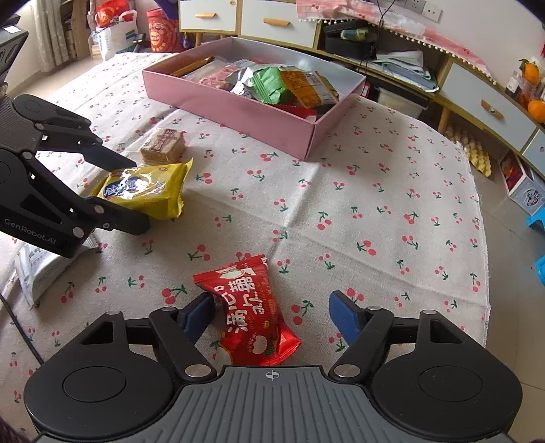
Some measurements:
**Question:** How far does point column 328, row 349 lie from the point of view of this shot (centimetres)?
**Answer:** 15.0 centimeters from the camera.

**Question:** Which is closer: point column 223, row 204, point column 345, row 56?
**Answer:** I'd say point column 223, row 204.

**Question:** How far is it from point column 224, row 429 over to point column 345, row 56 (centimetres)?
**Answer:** Best guess: 112.5 centimeters.

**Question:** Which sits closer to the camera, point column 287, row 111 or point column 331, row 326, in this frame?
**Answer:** Point column 331, row 326 is closer to the camera.

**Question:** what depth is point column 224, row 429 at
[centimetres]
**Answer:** Maybe 3.8 centimeters.

